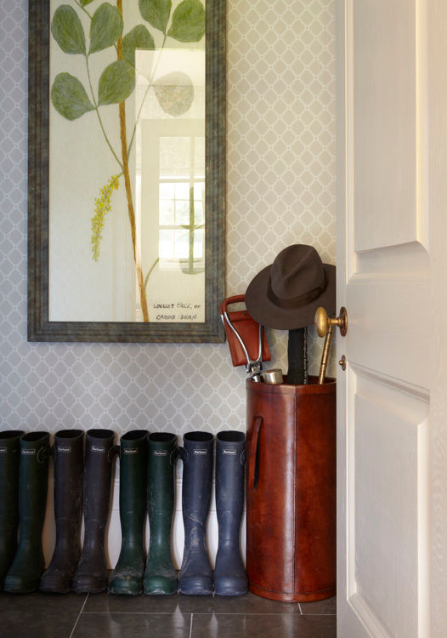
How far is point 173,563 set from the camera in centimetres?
229

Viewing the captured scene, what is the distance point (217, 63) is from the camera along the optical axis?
236cm

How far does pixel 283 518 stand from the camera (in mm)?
2055

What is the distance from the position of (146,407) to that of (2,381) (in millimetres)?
619

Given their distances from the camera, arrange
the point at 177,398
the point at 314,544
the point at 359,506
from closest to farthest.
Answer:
the point at 359,506, the point at 314,544, the point at 177,398

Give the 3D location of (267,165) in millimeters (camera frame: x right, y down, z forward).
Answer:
(183, -643, 2410)

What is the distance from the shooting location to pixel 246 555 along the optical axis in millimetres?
2256

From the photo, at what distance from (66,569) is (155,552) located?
1.09ft

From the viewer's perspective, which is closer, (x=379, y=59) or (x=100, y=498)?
(x=379, y=59)

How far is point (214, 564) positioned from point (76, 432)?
767mm

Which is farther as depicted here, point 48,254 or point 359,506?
point 48,254

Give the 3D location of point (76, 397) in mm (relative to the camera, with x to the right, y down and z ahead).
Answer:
(-620, 333, 2434)

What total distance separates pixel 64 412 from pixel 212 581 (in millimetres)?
907

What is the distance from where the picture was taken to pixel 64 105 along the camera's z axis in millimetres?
2381

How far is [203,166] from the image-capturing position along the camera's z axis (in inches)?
93.7

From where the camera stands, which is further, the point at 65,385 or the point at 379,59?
the point at 65,385

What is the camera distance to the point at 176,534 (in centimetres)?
235

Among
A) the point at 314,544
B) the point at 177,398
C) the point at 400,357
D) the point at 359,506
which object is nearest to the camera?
the point at 400,357

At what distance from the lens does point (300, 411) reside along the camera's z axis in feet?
6.73

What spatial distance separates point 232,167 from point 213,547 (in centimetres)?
157

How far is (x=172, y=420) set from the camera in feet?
7.95

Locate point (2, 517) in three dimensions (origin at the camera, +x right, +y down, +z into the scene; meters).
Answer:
(-0.86, 0.77, 2.24)

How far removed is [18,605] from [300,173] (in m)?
1.96
